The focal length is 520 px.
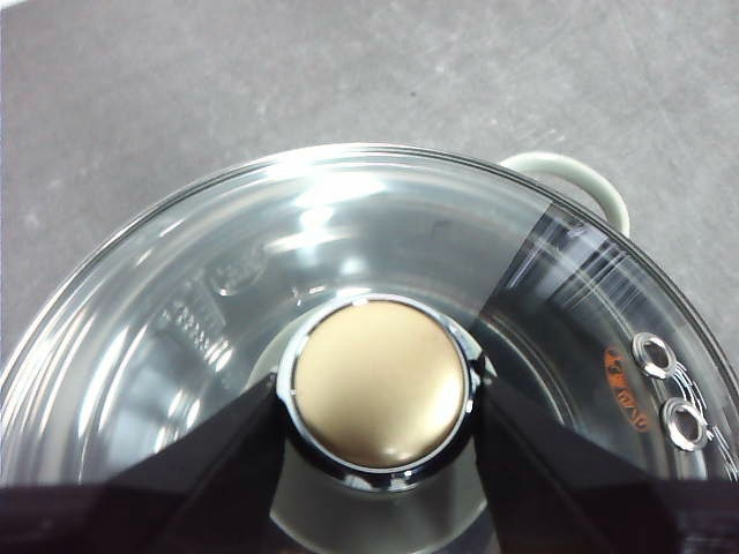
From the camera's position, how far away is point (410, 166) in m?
0.224

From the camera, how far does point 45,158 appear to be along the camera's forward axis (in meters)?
0.398

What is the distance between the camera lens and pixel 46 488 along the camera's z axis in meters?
0.056

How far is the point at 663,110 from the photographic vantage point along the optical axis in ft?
1.446

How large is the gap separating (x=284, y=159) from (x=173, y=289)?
6.9 cm

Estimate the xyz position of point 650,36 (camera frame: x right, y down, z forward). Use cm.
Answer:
(25.0, -22.2, 48.3)

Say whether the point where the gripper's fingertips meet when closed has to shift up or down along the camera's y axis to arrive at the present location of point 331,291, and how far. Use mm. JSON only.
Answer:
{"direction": "up", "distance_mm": 21}

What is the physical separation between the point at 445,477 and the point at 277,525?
41 millimetres

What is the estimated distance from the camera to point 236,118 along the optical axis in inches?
16.52

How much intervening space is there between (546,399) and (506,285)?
0.051 meters

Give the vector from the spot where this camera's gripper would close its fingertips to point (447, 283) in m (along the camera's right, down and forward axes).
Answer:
(0.031, -0.024, 0.098)

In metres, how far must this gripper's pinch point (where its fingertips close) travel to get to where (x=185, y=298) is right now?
0.109

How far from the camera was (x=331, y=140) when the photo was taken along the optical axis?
16.25 inches

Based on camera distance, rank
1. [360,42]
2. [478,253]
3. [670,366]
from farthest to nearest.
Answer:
1. [360,42]
2. [478,253]
3. [670,366]

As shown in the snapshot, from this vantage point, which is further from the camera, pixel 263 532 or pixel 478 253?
pixel 478 253

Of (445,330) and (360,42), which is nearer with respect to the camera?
(445,330)

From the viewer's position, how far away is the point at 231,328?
0.222 m

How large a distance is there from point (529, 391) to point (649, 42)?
408mm

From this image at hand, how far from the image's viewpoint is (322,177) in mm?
220

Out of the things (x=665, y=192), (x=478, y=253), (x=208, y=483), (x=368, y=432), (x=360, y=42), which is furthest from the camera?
(x=360, y=42)

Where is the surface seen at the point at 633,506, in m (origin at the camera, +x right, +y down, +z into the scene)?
(0.030, 0.027, 0.061)

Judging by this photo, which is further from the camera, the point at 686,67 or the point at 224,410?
the point at 686,67

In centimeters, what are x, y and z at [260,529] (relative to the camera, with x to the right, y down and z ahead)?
(-2.4, 5.1, 10.6)

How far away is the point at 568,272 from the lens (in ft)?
0.706

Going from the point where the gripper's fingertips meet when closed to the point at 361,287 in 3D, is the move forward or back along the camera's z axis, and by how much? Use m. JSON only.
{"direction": "forward", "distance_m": 0.102}
